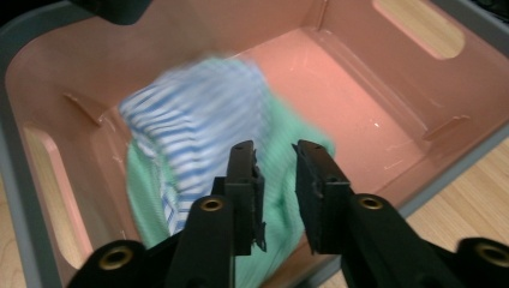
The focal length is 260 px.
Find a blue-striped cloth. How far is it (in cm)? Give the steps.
Position in the image: (195, 113)
Edges: (151, 160), (265, 114)
Size in the image = √((265 − 151)² + (160 − 114)²) = 123 px
Real size ≈ 8.7 cm
Distance from the camera = focal length × real size / size in the image = 260 × 8.7 / 123 = 18.4 cm
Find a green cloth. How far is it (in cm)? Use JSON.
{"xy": [281, 167], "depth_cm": 18.4}
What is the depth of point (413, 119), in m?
0.226
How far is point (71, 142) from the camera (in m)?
0.172
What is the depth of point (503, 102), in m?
0.161
